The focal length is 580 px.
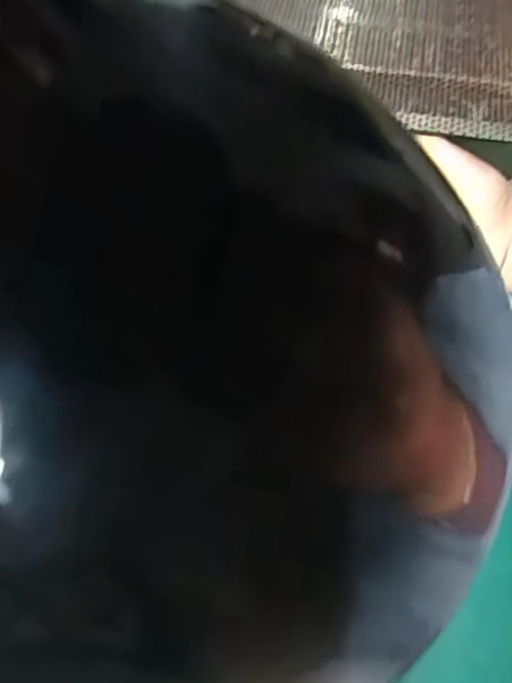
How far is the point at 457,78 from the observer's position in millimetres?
360

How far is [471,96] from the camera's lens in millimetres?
353

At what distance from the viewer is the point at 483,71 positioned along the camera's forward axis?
14.28 inches

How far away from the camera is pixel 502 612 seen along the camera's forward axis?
0.26 m

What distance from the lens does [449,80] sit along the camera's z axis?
0.36 meters

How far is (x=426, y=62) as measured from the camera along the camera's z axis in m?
0.37

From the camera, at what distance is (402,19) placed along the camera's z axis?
1.259ft

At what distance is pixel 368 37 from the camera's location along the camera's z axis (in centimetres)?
38.1

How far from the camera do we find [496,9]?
1.297 ft
